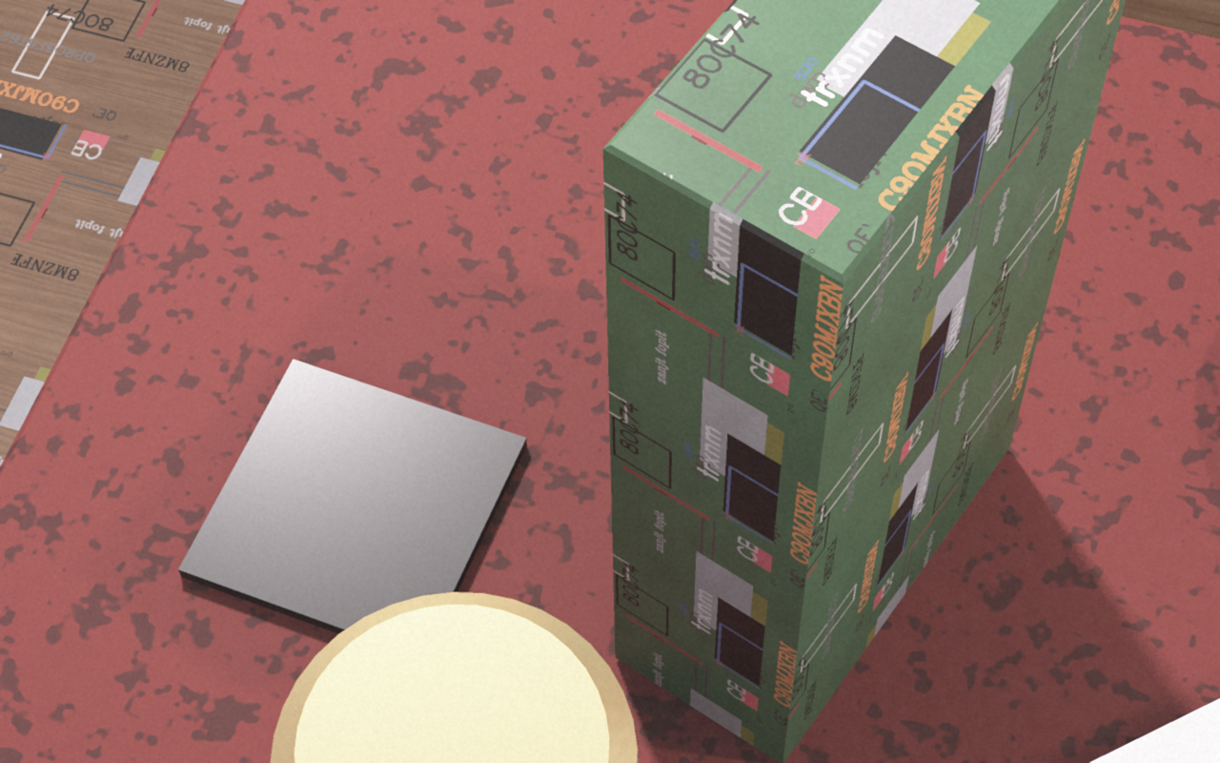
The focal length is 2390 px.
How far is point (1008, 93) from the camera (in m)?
0.360
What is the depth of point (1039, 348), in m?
0.534
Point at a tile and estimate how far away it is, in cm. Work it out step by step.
Pixel: (352, 502)
Opposite edges: (235, 464), (475, 551)
Size in pixels = √((475 - 235)² + (551 - 464)²) = 255 px
Actual size ≈ 5.7 cm
Depth = focal length · actual size / size in pixels = 2390 · 5.7 / 255 = 53.4 cm
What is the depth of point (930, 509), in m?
0.478
